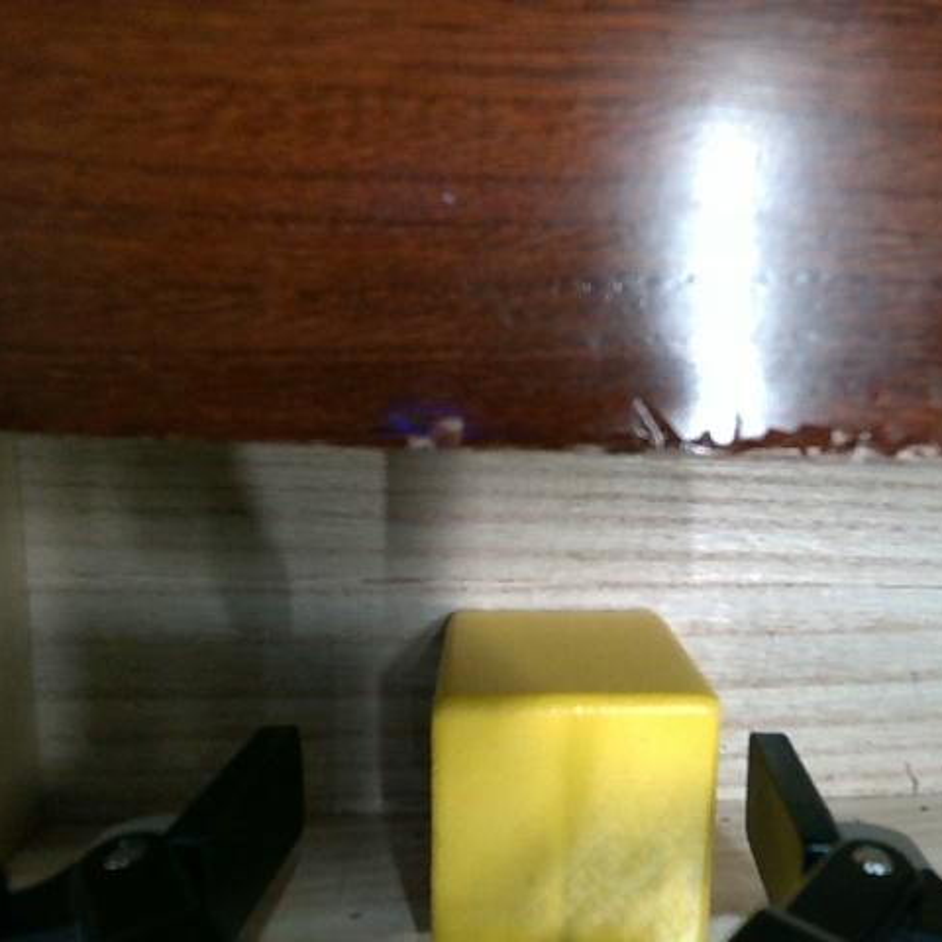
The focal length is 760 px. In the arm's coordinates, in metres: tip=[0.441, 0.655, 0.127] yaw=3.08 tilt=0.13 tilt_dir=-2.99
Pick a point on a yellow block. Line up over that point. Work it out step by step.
Yellow block: at (574, 717)
Going straight down, the gripper lands at: (531, 750)
Gap right in the image ~ 0.006 m
Gap up in the image ~ 0.023 m
Image right, in the arm's axes = (cos(yaw), sin(yaw)) = (cos(3.08), sin(3.08)) = (-0.998, 0.062)
Image up, in the arm's axes = (-sin(yaw), cos(yaw)) = (-0.062, -0.998)
Move = gap right * image right + gap up * image up = 0.006 * (-0.998, 0.062) + 0.023 * (-0.062, -0.998) = (-0.007, -0.023) m
Goal = tip + move = (0.441, 0.655) + (-0.007, -0.023) = (0.434, 0.632) m
Length of the move = sqrt((-0.007)**2 + (-0.023)**2) = 0.024 m
Already lined up (within 0.02 m)? 0.024 >= 0.02, so no
